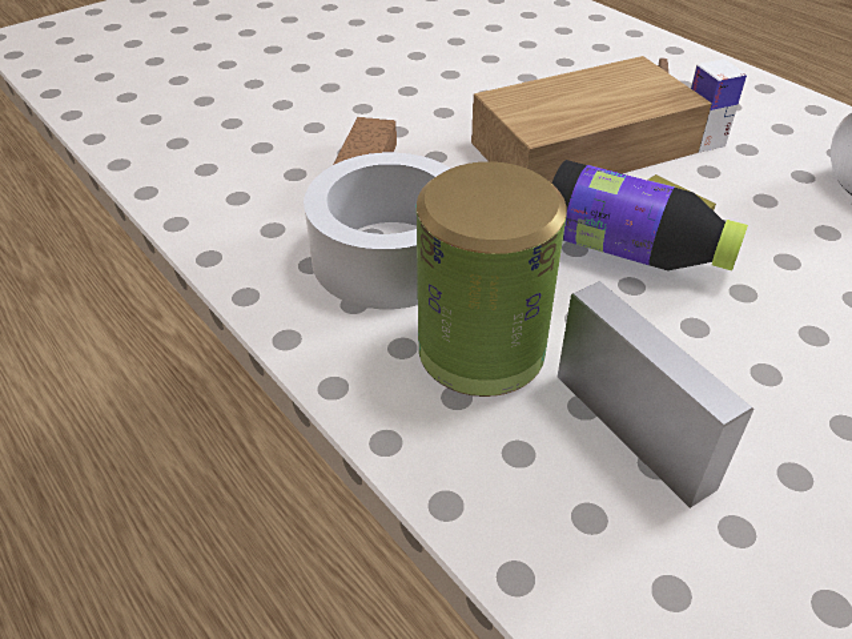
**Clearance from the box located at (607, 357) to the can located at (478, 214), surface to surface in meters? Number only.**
0.01

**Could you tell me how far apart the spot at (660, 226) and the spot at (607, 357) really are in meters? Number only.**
0.13

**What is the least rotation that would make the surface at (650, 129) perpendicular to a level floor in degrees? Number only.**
0

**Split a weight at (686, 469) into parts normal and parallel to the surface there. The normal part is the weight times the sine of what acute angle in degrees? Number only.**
0

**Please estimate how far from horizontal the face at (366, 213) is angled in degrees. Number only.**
90

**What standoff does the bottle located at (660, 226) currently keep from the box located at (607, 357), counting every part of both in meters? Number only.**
0.09

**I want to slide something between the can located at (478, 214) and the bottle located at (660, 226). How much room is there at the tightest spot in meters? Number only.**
0.07

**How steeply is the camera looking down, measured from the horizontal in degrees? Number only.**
44

